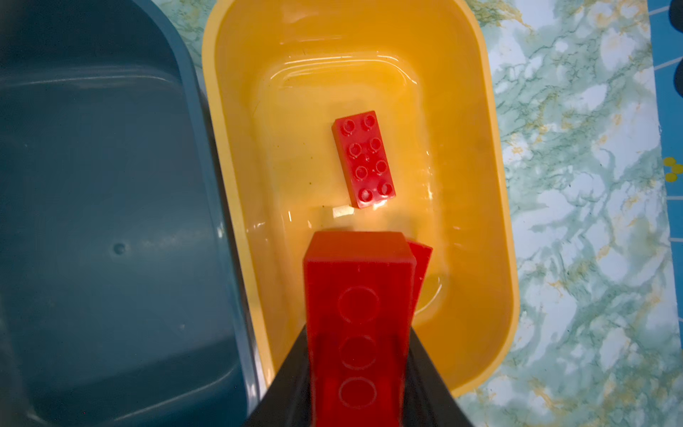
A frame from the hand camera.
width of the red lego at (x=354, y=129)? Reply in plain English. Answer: Approximately 3.3 cm.
